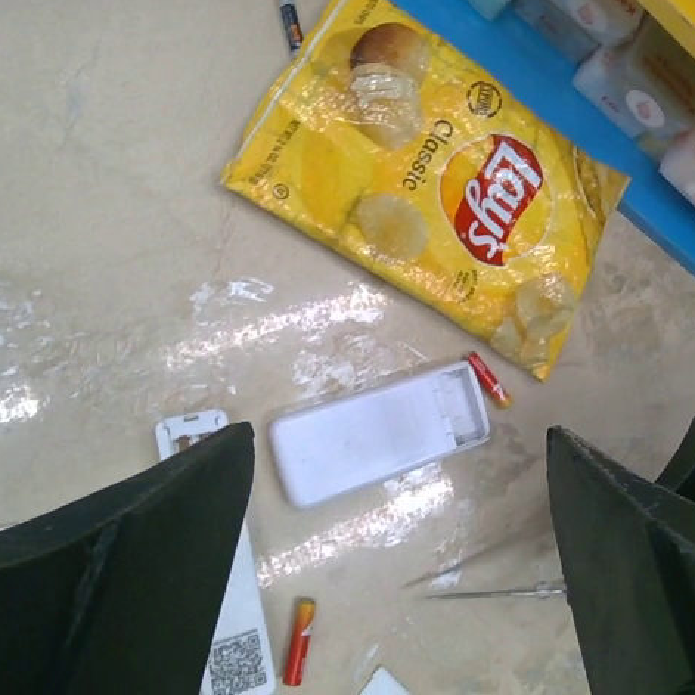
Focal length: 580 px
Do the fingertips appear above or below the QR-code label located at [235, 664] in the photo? above
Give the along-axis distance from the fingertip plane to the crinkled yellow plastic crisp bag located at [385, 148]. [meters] 0.254
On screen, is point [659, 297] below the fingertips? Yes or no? no
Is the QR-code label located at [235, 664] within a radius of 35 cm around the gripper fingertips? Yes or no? yes
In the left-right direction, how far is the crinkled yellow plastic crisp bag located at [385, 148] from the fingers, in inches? left: 0.7
